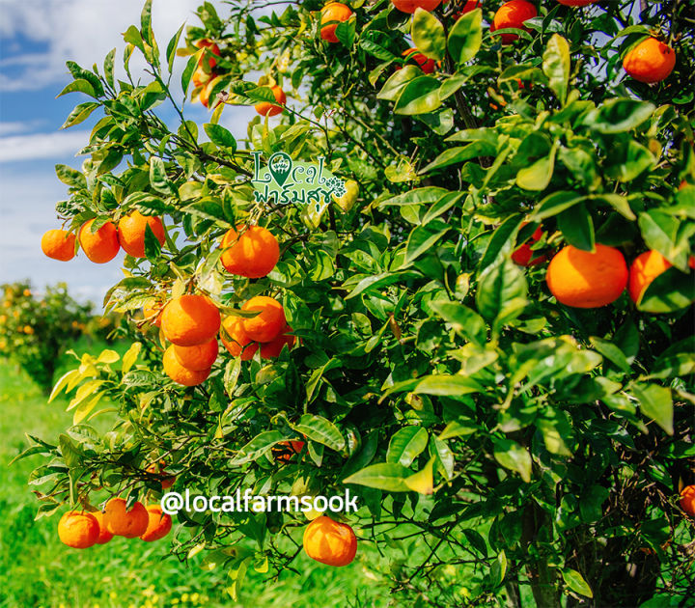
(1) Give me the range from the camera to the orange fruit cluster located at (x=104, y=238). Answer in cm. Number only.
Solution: 98.8
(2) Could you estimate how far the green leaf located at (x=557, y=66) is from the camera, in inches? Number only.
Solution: 31.6
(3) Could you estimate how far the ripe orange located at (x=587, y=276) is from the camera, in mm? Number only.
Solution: 755
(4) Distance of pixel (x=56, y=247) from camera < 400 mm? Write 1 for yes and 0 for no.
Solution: 0
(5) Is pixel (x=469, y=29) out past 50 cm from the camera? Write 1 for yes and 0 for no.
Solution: 1
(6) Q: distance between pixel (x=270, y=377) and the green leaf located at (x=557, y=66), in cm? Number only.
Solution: 47.2
